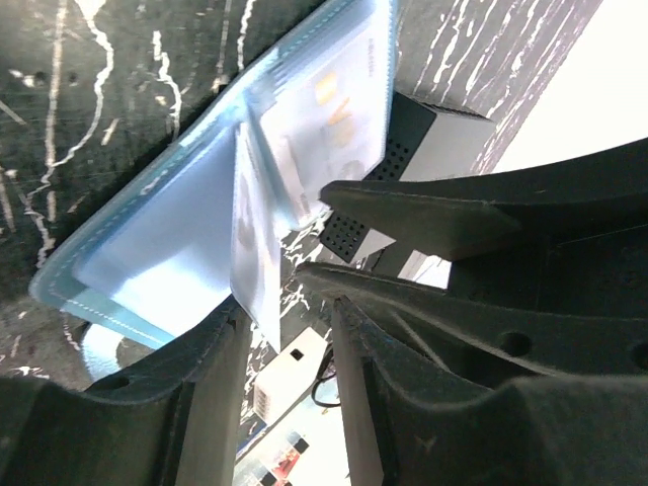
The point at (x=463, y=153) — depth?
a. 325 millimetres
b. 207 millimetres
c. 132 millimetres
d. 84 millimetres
a
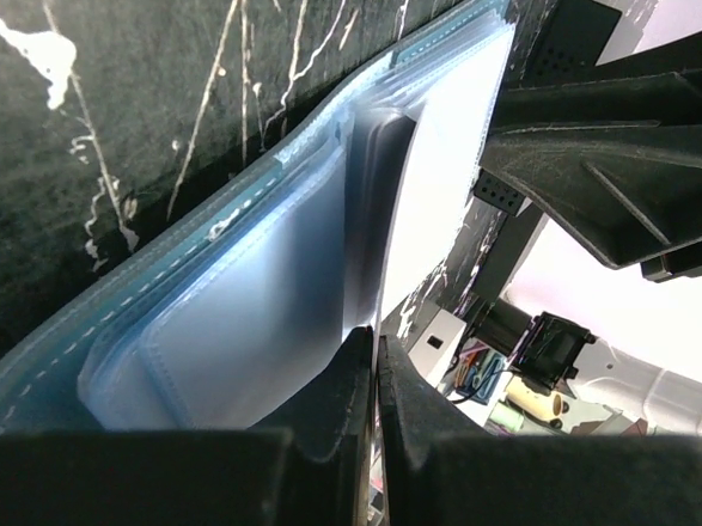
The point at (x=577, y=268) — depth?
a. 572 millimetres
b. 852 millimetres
b
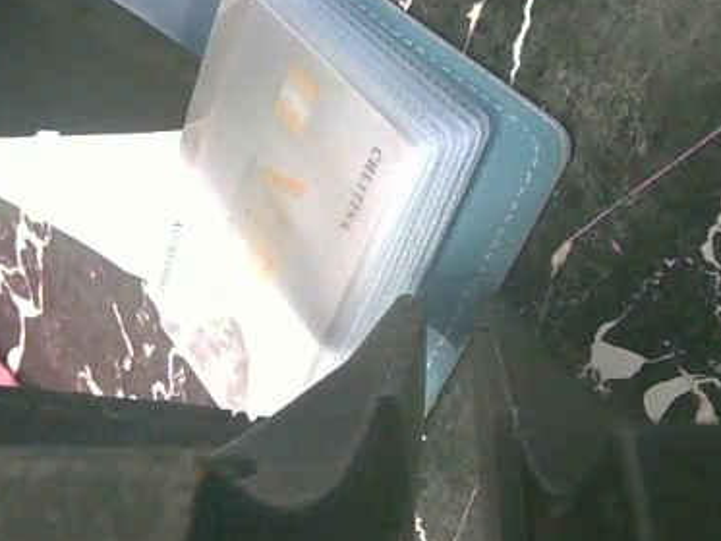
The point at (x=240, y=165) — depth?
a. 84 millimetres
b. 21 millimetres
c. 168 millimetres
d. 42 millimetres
c
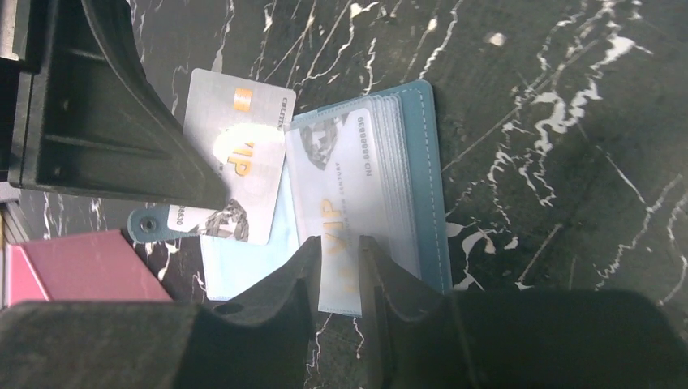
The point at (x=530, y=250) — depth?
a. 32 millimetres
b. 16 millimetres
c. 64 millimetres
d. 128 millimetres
d
